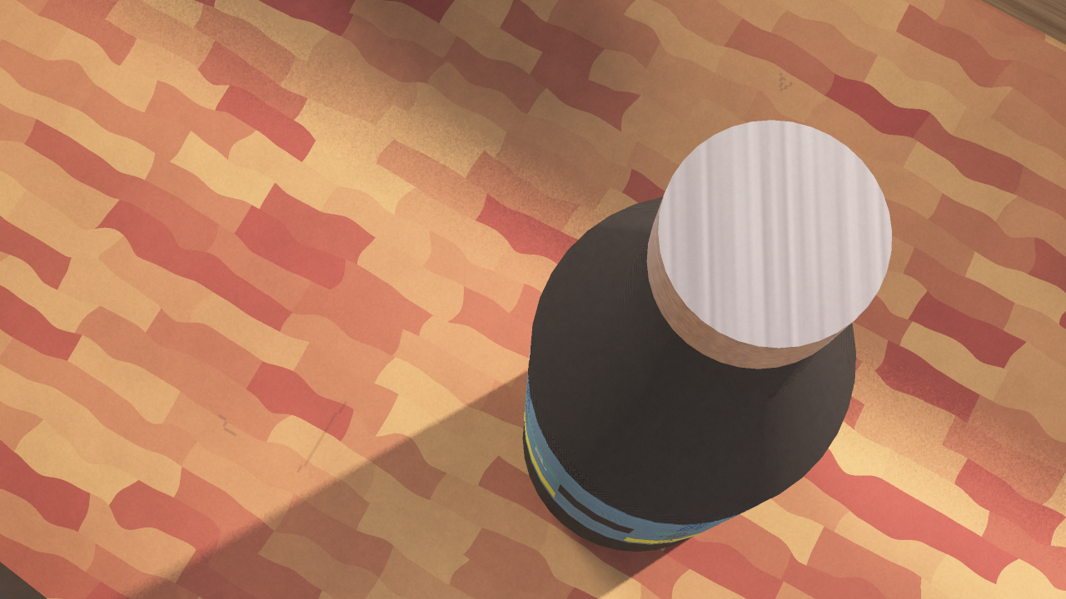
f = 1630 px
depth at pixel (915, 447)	436 mm.
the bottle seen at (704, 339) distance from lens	214 mm.
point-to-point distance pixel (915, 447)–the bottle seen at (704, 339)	238 mm.
